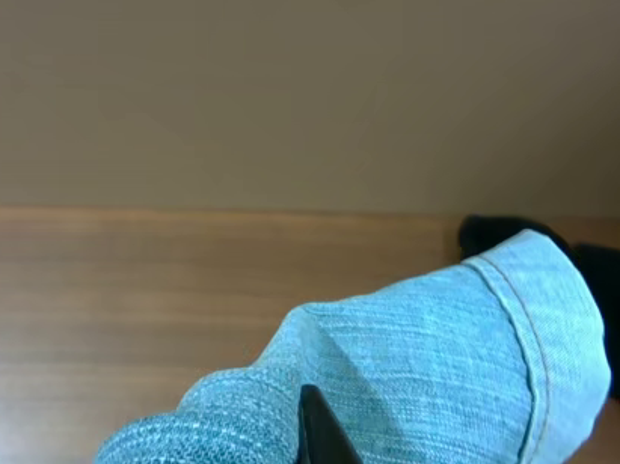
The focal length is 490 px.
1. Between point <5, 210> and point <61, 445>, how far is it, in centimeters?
36.1 centimeters.
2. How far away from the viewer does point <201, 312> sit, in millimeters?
552 millimeters.
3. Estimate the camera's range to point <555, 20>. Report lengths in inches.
18.2 inches.
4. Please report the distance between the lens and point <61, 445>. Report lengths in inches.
17.6 inches.
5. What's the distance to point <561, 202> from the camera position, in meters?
0.640 meters.
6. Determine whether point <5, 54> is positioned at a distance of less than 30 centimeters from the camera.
No.
